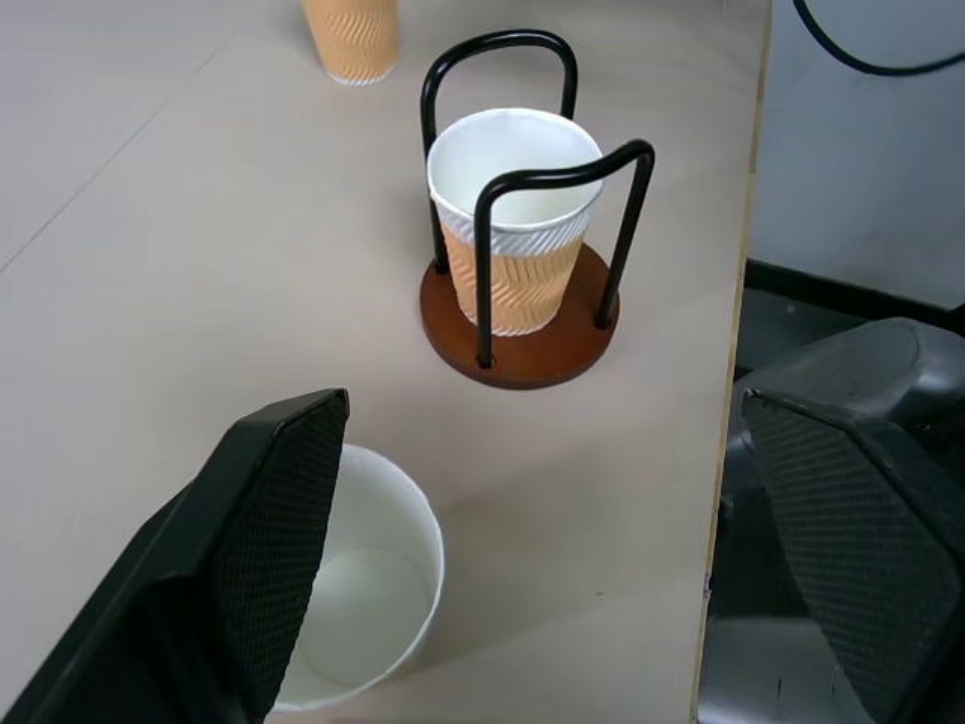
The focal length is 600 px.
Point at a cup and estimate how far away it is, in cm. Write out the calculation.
Position in the image: (353, 30)
Opposite edges: (315, 42), (397, 42)
Span in pixels = 397 - 315 = 82 px
Real span: about 5.4 cm
Depth = focal length * real span / span in pixels = 600 * 5.4 / 82 = 39.5 cm
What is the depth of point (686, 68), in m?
0.428
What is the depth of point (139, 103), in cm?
41.4
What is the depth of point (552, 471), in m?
0.280
